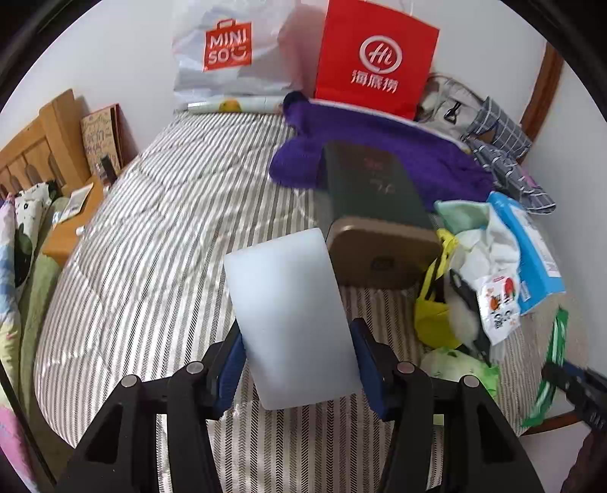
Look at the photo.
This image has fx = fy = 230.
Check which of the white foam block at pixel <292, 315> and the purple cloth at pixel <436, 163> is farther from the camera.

The purple cloth.

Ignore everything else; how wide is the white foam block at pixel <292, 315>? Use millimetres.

44 millimetres.

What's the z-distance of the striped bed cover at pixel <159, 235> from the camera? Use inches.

7.4 inches.

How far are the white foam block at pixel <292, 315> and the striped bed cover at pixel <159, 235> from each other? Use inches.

6.5 inches.

